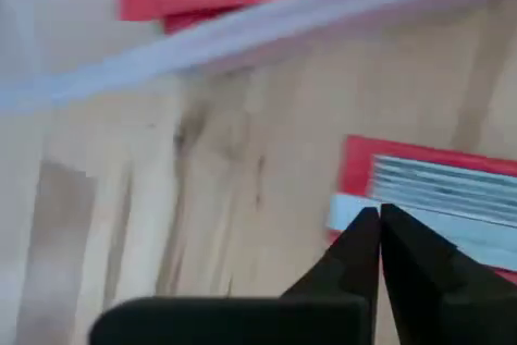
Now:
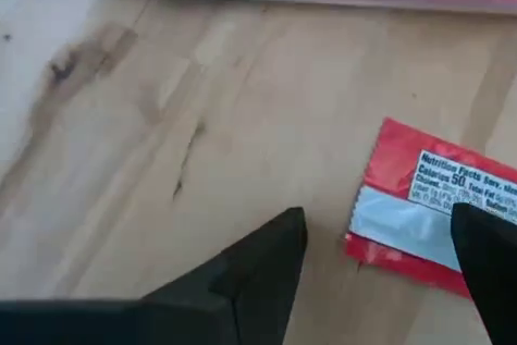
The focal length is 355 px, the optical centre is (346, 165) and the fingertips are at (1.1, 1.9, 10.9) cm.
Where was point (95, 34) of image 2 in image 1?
[187, 108]
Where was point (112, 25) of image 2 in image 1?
[195, 100]
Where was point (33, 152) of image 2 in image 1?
[182, 191]
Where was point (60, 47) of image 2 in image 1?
[175, 123]
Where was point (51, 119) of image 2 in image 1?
[184, 169]
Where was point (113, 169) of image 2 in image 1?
[221, 195]
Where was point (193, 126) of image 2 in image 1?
[256, 160]
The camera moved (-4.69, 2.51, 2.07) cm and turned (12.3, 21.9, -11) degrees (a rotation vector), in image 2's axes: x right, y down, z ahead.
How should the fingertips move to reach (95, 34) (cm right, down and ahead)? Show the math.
Match in image 1: (187, 108)
Lens distortion: small
Without the rotation = (187, 108) rotated by (-12.3, -21.9, 11) degrees = (-2, 127)
Disparity in x = -2 − 95 = -97 px
Pixels from centre = -2 − 346 = -348 px
Depth = (focal length × move right − pixels from centre × move ahead) ÷ disparity = (355 × (-4.69) − (-348) × 2.07) ÷ (-97) = (-1664.95 − (-720.36)) ÷ (-97) = -944.59 ÷ (-97) = 9.7 cm
Right of the camera ≈ -7.0 cm
Down from the camera ≈ -3.6 cm
Offset = (right, down, depth) − fingertips = (-7.0, -3.6, 9.7) − (1.1, 1.9, 10.9) = (-8.1, -5.5, -1.2) cm
Is that point where the fingertips would close? no
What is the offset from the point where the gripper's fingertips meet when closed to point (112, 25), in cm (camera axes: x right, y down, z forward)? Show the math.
Match in image 1: (195, 100)
Lens distortion: small
Without the rotation = (195, 100) rotated by (-12.3, -21.9, 11) degrees = (15, 120)
Disparity in x = 15 − 112 = -97 px
Pixels from centre = 15 − 346 = -331 px
Depth = (focal length × move right − pixels from centre × move ahead) ÷ disparity = (355 × (-4.69) − (-331) × 2.07) ÷ (-97) = (-1664.95 − (-685.17)) ÷ (-97) = -979.78 ÷ (-97) = 10.1 cm
Right of the camera = (x − centre x) × depth ÷ focal length = (112 − 346) × 10.1 ÷ 355 = -6.7 cm
Down from the camera = (y − centre y) × depth ÷ focal length = (25 − 165) × 10.1 ÷ 355 = -4.0 cm
Offset = (right, down, depth) − fingertips = (-6.7, -4.0, 10.1) − (1.1, 1.9, 10.9) = (-7.8, -5.9, -0.8) cm
Is that point where the fingertips would close? no
